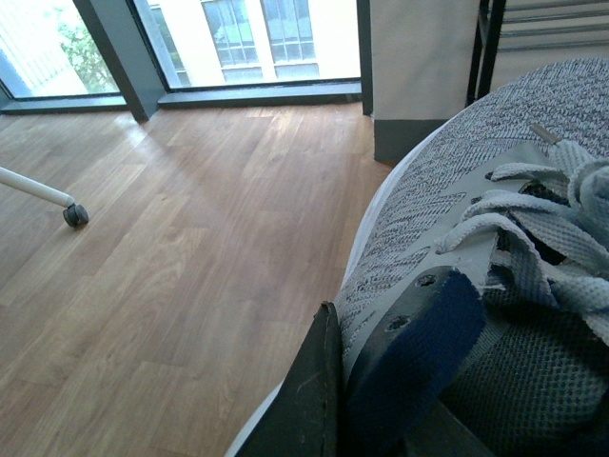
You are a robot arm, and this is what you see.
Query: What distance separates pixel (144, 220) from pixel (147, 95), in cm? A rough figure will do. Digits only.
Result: 65
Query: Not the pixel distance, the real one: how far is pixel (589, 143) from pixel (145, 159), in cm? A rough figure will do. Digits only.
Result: 127
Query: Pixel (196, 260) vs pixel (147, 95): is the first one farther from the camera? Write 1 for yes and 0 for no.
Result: 0
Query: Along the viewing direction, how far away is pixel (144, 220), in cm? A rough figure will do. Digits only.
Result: 98
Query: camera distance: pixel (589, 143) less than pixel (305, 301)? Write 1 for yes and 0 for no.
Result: 1
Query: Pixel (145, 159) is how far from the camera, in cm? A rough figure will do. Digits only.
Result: 121
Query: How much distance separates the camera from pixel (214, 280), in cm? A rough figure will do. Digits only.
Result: 78
